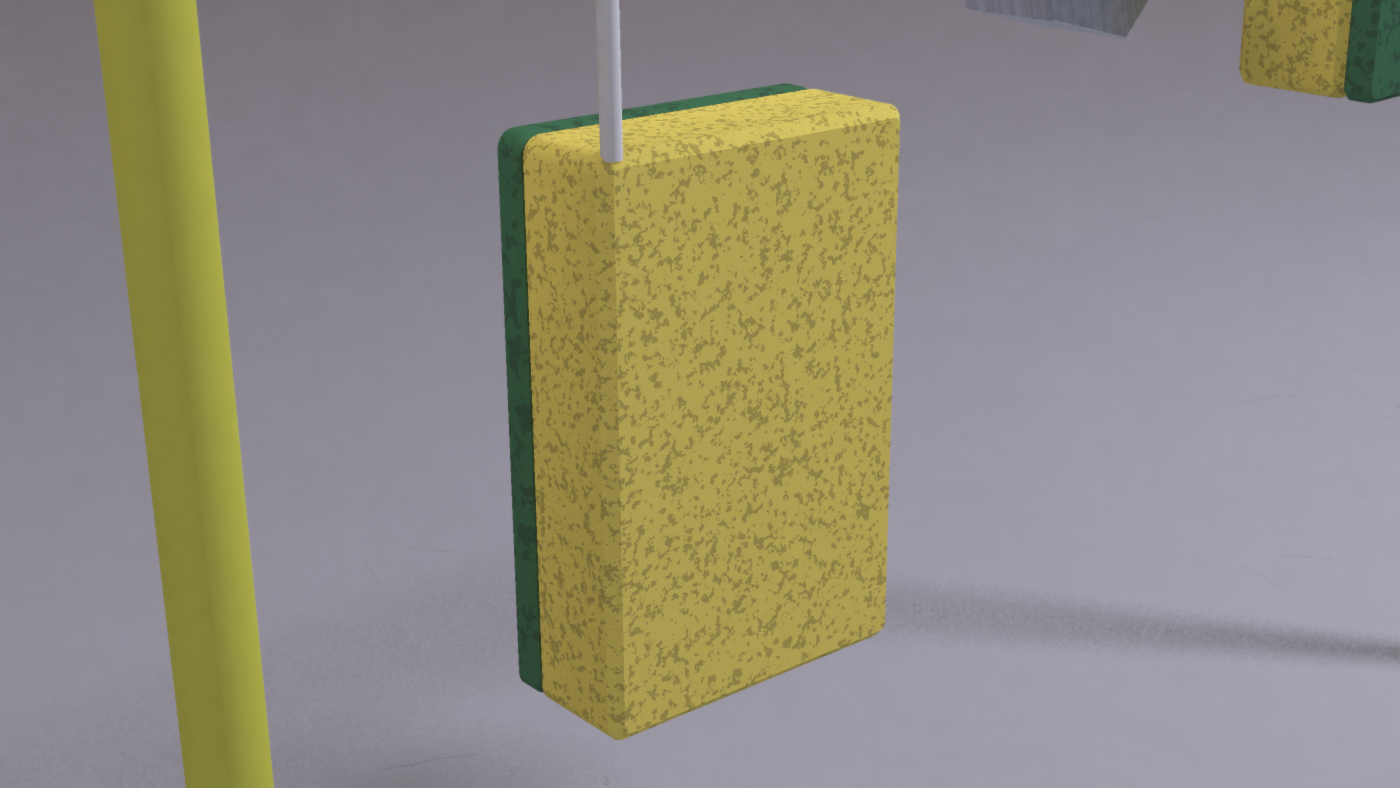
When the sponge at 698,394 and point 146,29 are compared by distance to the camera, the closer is point 146,29.
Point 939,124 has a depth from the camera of 151 centimeters.
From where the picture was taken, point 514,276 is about 30 centimeters away.
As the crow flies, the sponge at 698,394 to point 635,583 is 3 centimeters.
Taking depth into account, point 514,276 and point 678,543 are 5 centimeters apart.
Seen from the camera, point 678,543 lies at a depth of 31 centimeters.
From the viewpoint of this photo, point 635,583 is 30 centimeters away.
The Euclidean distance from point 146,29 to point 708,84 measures 148 centimeters.
